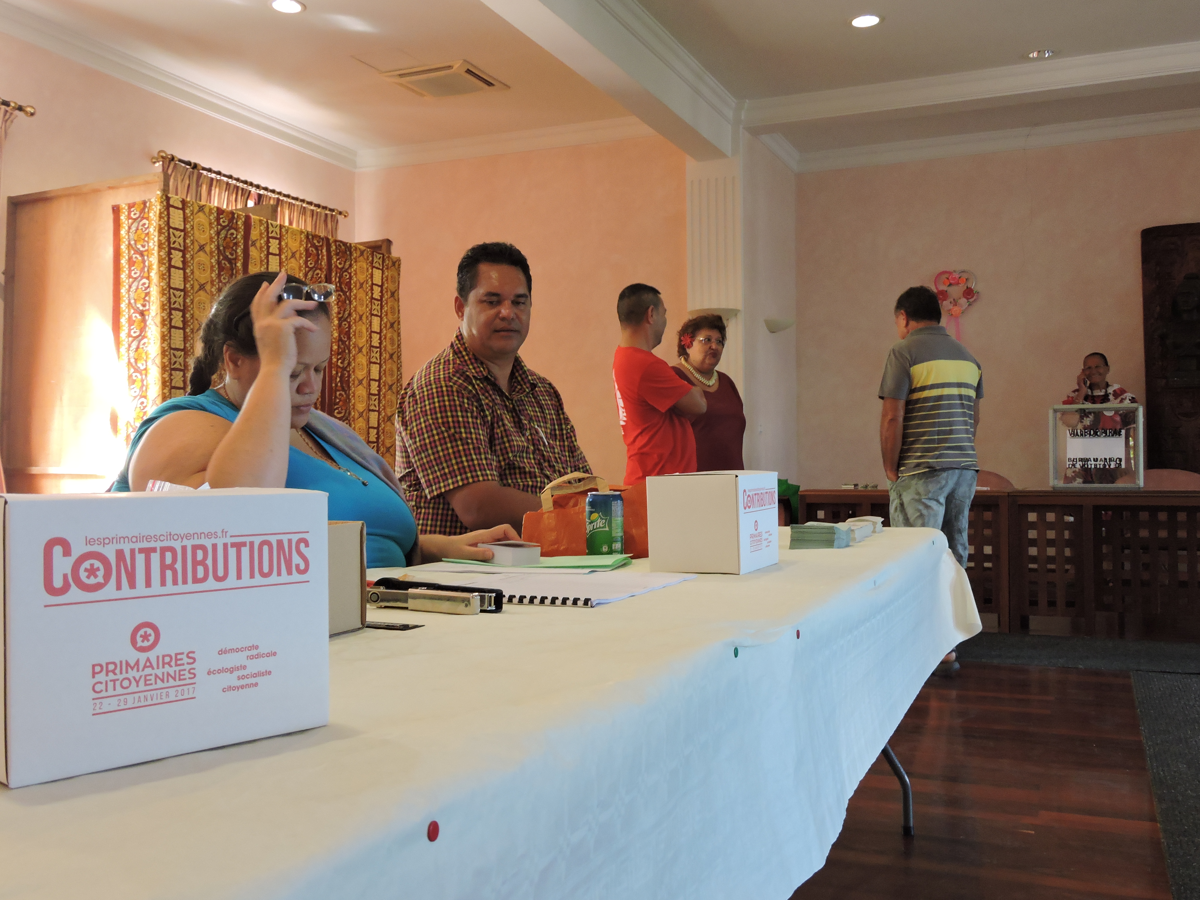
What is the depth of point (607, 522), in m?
1.988
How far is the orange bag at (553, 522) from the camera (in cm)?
210.0
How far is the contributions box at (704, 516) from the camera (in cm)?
181.3
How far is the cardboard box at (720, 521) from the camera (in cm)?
181.3
